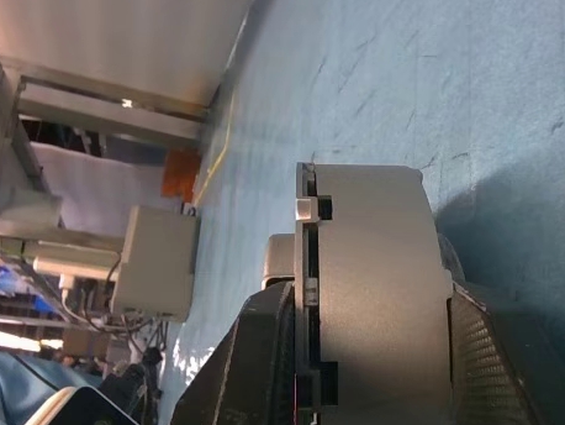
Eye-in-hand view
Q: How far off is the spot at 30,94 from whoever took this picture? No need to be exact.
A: 996 mm
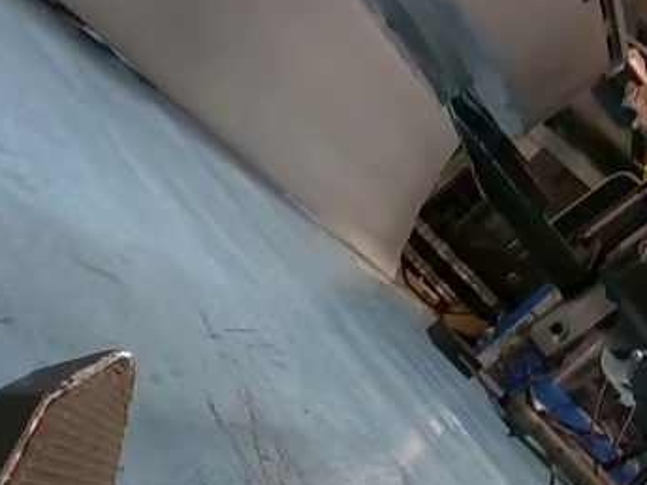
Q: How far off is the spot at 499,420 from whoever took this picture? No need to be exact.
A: 854 mm
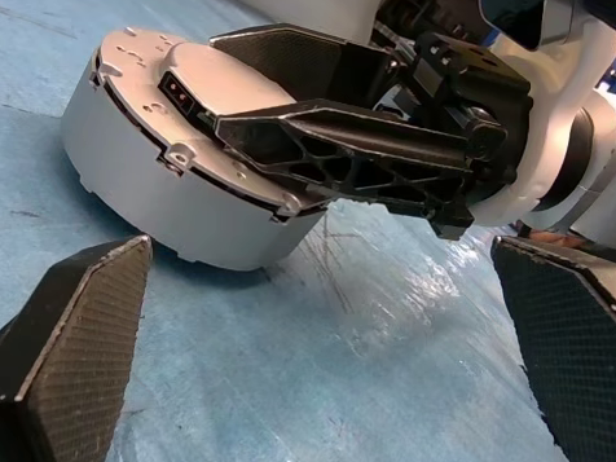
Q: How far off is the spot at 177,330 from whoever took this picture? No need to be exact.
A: 132 mm
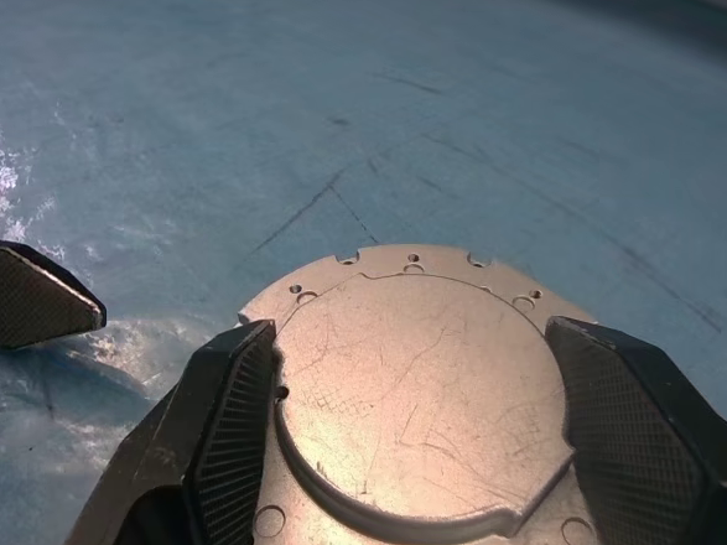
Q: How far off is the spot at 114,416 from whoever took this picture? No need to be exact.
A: 135 mm
